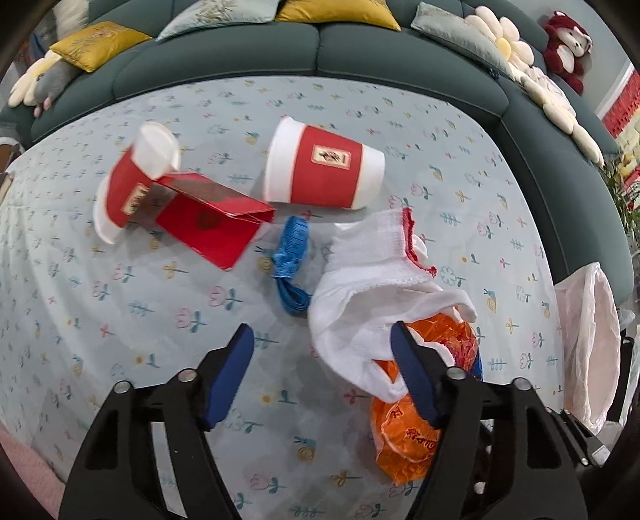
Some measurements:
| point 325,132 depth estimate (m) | 0.18 |
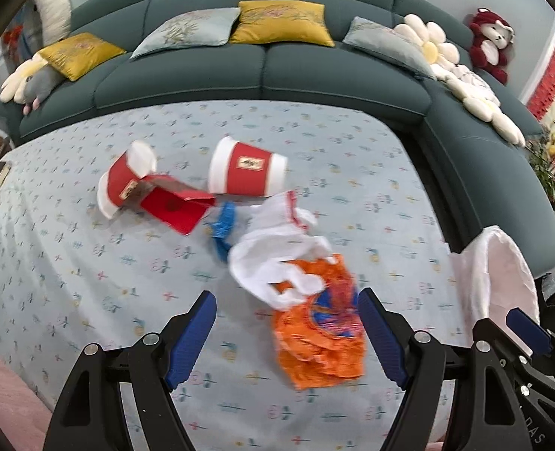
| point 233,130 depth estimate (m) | 0.35 |
